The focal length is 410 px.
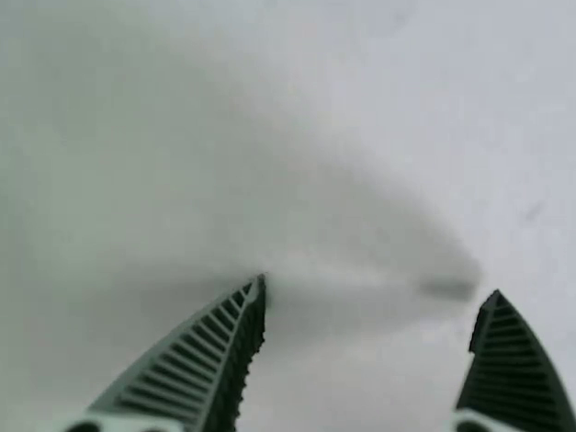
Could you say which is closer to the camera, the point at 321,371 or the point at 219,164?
the point at 219,164

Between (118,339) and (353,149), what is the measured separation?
91 millimetres

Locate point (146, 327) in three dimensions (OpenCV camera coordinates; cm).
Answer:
(-4.3, 3.4, 12.6)

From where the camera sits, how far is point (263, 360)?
13.3 centimetres

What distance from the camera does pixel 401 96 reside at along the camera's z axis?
3.88 inches

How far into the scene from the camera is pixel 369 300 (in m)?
0.123

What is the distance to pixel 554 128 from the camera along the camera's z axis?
102 millimetres

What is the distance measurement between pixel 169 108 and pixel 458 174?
0.243 feet

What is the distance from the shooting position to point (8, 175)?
10.6cm

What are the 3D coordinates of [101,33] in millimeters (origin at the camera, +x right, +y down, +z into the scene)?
(-42, -41, 93)

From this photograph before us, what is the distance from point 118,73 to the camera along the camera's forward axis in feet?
0.315

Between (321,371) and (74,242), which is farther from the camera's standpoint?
(321,371)

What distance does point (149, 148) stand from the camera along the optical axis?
0.338ft

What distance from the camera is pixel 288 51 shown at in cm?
9.4

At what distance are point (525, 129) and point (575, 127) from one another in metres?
0.011

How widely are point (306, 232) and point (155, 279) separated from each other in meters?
0.046

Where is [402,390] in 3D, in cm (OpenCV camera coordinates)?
(3.8, 5.8, 13.9)

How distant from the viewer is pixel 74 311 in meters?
0.123

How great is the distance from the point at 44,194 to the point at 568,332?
155 mm

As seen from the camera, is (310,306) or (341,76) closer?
(341,76)
